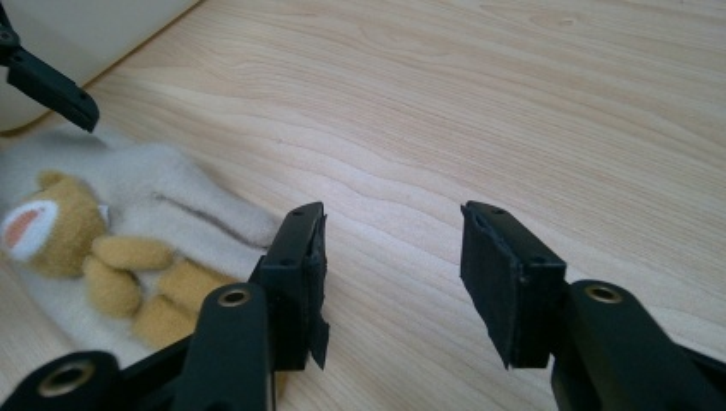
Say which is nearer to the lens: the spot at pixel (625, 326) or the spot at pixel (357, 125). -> That's the spot at pixel (625, 326).
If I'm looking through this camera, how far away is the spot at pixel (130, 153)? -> Somewhere near 19.2 centimeters.
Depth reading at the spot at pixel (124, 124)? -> Approximately 26.5 centimeters.
